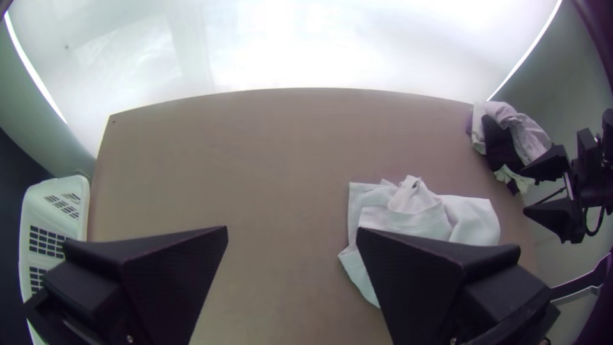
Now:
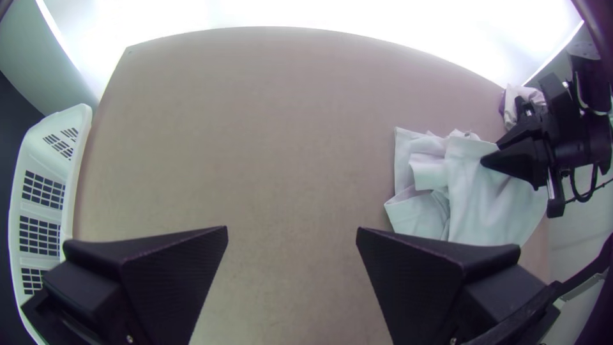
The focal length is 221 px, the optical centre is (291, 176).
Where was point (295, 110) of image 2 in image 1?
[259, 179]
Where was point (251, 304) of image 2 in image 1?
[237, 337]
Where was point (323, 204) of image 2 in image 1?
[286, 259]
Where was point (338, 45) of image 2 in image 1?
[298, 104]
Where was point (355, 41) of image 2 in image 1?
[315, 95]
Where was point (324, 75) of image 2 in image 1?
[284, 139]
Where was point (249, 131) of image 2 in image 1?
[222, 202]
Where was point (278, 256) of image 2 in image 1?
[253, 301]
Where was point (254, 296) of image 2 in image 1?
[238, 331]
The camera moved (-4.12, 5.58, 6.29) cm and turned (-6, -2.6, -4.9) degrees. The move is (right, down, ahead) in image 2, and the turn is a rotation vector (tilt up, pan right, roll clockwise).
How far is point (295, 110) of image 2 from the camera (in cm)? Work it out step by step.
Same point in image 1: (259, 179)
Lens distortion: small
Without the rotation = (259, 179) rotated by (6, 2.6, 4.9) degrees = (270, 154)
Shift in y = 154 − 110 = 44 px
Pixels from centre = 154 − 176 = -22 px
Depth = (focal length × move down − pixels from centre × move ahead) ÷ shift = (221 × 5.58 − (-22) × 6.29) ÷ 44 = (1233.18 − (-138.38)) ÷ 44 = 1371.56 ÷ 44 = 31.2 cm
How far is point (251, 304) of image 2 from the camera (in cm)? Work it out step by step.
Same point in image 1: (237, 337)
Lens distortion: too large to triangulate
Depth by eye ≈ 21.9 cm
